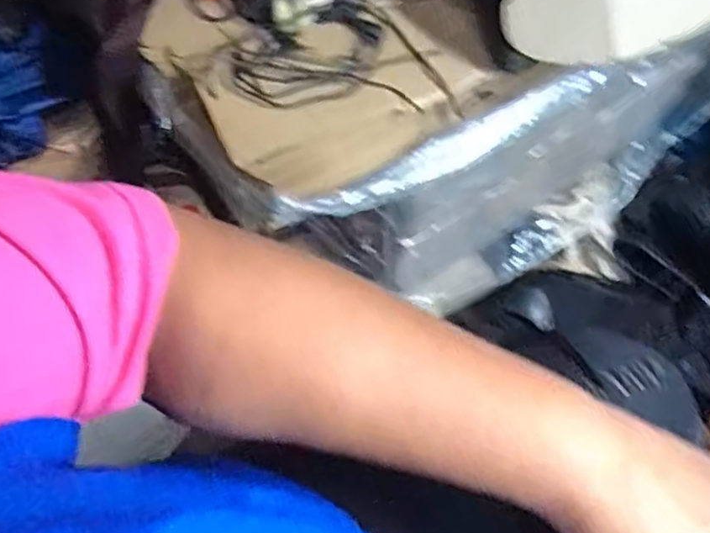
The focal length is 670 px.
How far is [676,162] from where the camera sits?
30.21 inches

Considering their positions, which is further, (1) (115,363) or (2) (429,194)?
(2) (429,194)

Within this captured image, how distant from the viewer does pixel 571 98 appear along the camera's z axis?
0.500 metres

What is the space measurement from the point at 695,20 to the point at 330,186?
0.268 m

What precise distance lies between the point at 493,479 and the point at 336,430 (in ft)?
0.223

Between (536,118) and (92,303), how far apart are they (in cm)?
36.9

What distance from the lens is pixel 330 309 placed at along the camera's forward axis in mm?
277

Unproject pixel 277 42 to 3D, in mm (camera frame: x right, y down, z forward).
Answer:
(-55, -157, 460)

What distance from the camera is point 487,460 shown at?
0.922ft

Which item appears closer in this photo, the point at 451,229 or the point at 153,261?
the point at 153,261

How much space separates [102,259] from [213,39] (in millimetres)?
273

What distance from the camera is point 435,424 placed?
277 millimetres

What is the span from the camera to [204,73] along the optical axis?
447 mm

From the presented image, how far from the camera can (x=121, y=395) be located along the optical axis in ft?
0.844

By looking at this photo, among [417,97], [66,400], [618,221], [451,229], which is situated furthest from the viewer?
[618,221]

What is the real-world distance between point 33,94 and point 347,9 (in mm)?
251

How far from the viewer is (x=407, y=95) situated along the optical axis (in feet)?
1.491

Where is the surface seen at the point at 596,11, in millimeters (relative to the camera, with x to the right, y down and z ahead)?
(152, -162, 422)

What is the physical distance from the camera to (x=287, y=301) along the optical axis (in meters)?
0.270

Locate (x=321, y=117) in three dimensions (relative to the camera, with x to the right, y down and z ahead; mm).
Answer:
(-23, -101, 447)

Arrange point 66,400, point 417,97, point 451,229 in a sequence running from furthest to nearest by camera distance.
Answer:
1. point 451,229
2. point 417,97
3. point 66,400

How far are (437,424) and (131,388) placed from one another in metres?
0.122

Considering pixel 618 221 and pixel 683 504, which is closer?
pixel 683 504
